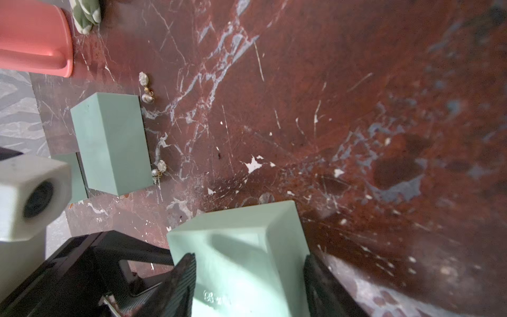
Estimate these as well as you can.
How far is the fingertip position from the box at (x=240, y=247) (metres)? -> 0.011 metres.
